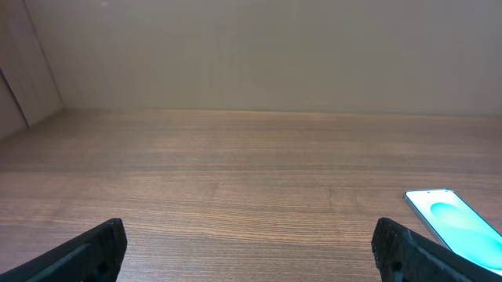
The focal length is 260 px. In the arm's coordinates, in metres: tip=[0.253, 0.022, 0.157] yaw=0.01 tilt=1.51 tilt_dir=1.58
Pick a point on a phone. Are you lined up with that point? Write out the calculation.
Phone: at (459, 228)
Where the gripper would land if lowered vertically: below the image
Offset right in the image ≈ 0.245 m
Offset up in the image ≈ 0.145 m
Image right, in the arm's axes = (cos(yaw), sin(yaw)) = (cos(0.01), sin(0.01)) = (1.000, 0.010)
Image up, in the arm's axes = (-sin(yaw), cos(yaw)) = (-0.010, 1.000)
Move = offset right × image right + offset up × image up = 0.245 × (1.000, 0.010) + 0.145 × (-0.010, 1.000) = (0.244, 0.147) m
Target = tip + move = (0.253, 0.022) + (0.244, 0.147) = (0.497, 0.169) m
Distance to move = √(0.244² + 0.147²) = 0.285 m
Lined up (within 0.02 m)? 0.285 ≥ 0.02, so no
